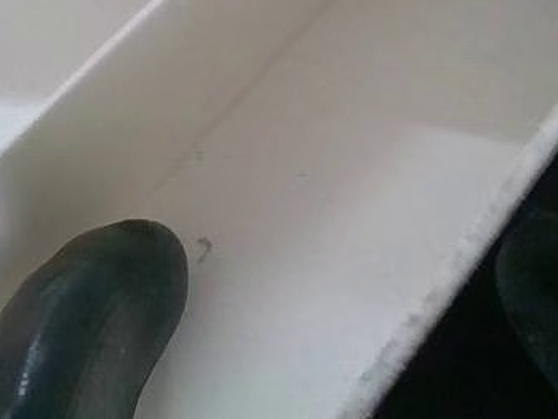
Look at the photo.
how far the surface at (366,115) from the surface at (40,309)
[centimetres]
Approximately 7.5 cm.
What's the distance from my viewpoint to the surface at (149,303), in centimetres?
Around 8.4 cm.
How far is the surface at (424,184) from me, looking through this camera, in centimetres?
11.3 cm.
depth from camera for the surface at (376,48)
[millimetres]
The depth is 133 mm.
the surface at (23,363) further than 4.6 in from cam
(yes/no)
no
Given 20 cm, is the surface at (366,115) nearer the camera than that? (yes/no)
yes
